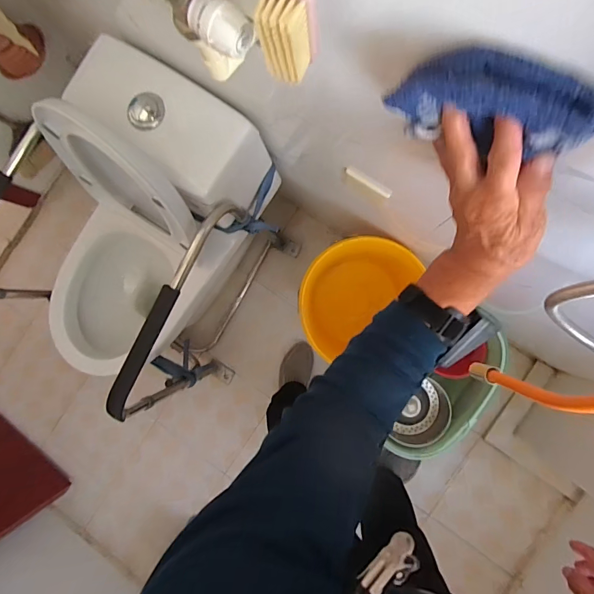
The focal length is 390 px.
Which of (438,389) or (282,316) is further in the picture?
(282,316)

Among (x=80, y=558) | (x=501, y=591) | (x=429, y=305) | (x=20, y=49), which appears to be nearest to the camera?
(x=429, y=305)

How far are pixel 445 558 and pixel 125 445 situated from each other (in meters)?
1.061

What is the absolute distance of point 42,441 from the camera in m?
1.333

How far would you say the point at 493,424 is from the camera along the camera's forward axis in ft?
3.947

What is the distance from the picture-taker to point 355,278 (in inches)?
44.25

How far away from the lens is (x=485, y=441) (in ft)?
3.991

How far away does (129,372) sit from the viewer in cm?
67.9

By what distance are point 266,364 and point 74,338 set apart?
1.923ft

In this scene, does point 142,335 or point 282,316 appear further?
point 282,316

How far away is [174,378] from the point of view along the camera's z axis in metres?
1.043

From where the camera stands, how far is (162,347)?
39.98 inches

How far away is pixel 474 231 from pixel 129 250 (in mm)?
956

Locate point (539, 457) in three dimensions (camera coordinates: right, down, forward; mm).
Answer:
(698, 457, 1154)

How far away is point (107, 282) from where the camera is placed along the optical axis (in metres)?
1.028

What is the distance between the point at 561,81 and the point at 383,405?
279 mm

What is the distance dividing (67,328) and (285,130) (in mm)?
721

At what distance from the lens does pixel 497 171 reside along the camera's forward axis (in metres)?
0.294

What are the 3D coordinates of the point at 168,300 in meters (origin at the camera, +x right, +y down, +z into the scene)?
(-0.230, 0.004, 0.685)

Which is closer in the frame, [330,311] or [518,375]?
[330,311]

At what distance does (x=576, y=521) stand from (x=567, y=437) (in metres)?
0.252

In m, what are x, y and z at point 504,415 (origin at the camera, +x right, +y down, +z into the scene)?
(0.620, 0.352, 1.194)

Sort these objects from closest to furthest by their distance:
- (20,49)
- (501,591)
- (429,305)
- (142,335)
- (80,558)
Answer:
(429,305), (142,335), (20,49), (501,591), (80,558)
